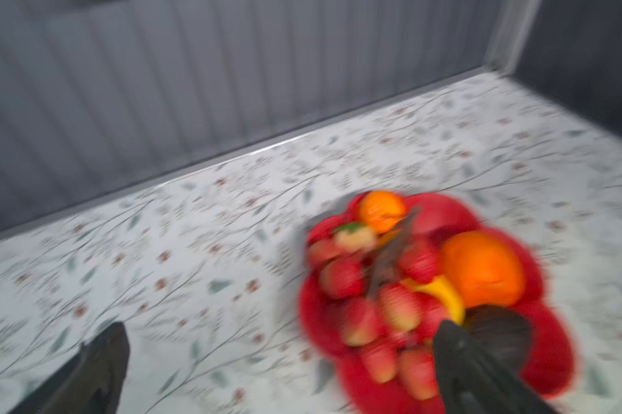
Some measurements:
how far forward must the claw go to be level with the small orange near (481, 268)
The small orange near (481, 268) is 6.5 inches ahead.

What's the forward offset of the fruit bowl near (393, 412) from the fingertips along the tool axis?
About 3.4 inches, forward only.

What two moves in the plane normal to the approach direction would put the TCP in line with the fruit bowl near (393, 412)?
4.0 inches right and 8.5 inches down, roughly.

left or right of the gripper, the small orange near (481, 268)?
Easy: right.

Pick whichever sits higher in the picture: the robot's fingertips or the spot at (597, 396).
The robot's fingertips are higher in the picture.

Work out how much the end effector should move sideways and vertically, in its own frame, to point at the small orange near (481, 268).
The gripper should go 8.0 inches right and 5.3 inches down.

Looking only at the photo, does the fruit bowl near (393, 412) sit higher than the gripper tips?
No.

